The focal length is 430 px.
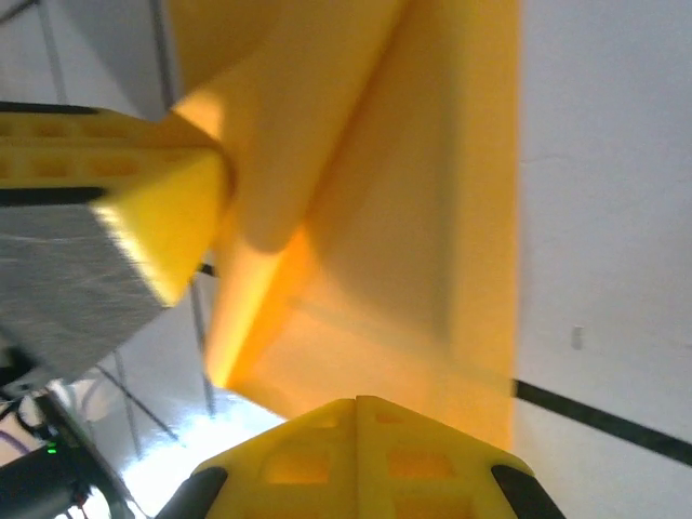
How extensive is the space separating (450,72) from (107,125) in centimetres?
9.0

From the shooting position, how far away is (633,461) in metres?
0.068

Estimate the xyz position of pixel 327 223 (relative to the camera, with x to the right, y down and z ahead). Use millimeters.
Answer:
(-4, -10, 100)

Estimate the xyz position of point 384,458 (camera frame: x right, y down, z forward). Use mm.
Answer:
(6, 31, 68)

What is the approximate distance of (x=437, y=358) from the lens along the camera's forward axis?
0.089 metres

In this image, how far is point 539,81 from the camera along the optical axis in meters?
0.063

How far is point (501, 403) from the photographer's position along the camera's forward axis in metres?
0.081

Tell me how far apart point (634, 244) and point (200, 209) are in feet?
0.302

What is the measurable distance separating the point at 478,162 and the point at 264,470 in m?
0.061

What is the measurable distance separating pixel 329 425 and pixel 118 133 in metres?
0.092

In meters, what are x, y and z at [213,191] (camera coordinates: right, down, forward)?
(-0.035, -0.019, 0.112)

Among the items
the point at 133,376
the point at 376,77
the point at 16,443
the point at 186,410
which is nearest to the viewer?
the point at 376,77

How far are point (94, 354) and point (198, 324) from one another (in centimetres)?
5.4

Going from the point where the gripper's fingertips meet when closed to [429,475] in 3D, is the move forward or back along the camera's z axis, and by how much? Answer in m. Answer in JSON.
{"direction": "back", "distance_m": 0.021}

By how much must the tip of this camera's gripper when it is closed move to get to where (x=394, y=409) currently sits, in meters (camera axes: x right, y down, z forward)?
(0.007, -0.007, -0.011)

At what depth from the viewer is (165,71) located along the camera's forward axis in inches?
5.14

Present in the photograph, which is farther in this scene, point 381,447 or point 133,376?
point 133,376

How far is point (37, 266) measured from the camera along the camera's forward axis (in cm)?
8.6

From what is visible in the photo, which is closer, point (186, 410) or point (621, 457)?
point (621, 457)

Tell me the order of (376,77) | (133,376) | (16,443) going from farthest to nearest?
(16,443), (133,376), (376,77)

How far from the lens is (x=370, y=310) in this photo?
0.099 m

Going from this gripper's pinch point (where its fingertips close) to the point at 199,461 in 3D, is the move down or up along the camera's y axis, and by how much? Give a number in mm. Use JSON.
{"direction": "down", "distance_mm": 57}

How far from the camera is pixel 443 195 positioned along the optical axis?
78 millimetres

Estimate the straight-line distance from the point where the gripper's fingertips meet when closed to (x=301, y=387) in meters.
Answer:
0.035

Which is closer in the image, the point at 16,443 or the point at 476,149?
the point at 476,149

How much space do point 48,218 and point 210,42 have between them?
63mm

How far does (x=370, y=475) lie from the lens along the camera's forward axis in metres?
0.061
